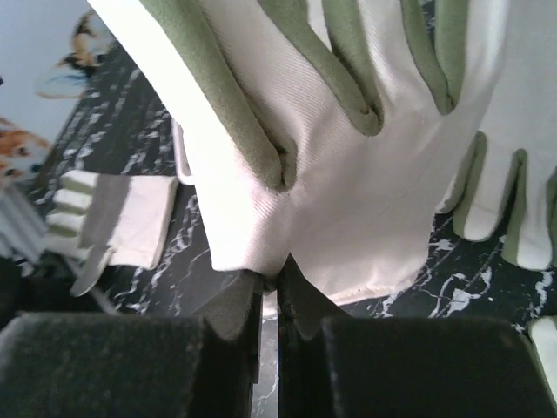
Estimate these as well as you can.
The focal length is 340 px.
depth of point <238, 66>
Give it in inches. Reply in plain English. The z-distance from the camera to point <238, 66> is 3.2 inches.
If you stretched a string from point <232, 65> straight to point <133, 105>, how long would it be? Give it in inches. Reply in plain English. The segment joining point <232, 65> and point <133, 105> has a length of 20.9 inches.
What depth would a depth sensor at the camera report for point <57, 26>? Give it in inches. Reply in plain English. From the look of it, point <57, 26> is 23.3 inches from the camera.
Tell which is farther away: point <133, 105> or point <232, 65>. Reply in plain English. Of the pair point <133, 105> and point <232, 65>, the one farther out is point <133, 105>.
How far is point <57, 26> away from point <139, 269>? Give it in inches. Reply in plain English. The actual distance between point <57, 26> and point <139, 269> is close to 18.6 inches.
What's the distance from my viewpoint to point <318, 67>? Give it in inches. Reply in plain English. In this image, the depth of point <318, 67> is roughly 3.2 inches.
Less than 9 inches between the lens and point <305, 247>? Yep.
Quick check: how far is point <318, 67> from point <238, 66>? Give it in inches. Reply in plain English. Measured in 3D, the distance from point <318, 67> to point <238, 66> is 0.8 inches.
